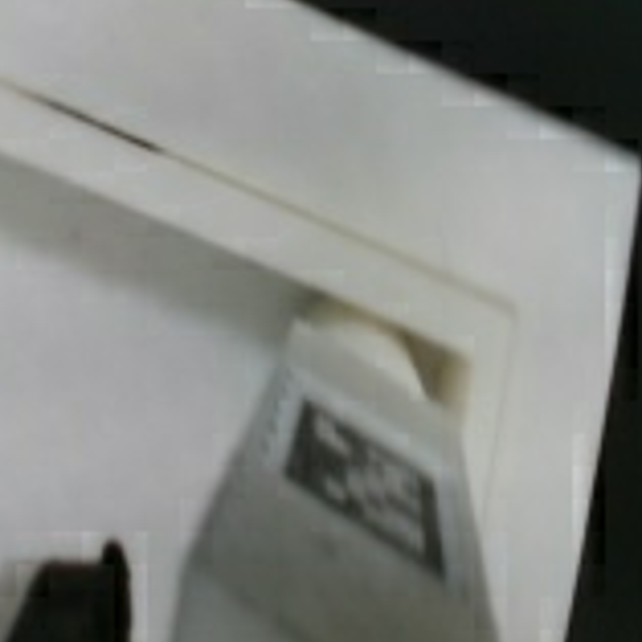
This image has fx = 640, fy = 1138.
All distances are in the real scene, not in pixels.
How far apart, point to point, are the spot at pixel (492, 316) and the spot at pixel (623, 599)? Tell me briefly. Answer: Straight line: 2.7 inches.
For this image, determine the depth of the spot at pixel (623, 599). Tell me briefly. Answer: About 6.3 inches.
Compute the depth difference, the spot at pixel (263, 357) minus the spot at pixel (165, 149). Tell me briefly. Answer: The spot at pixel (263, 357) is farther by 1.2 inches.
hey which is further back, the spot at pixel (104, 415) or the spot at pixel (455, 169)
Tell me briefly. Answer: It's the spot at pixel (104, 415).
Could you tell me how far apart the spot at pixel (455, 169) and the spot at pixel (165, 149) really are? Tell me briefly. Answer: Straight line: 2.1 inches.
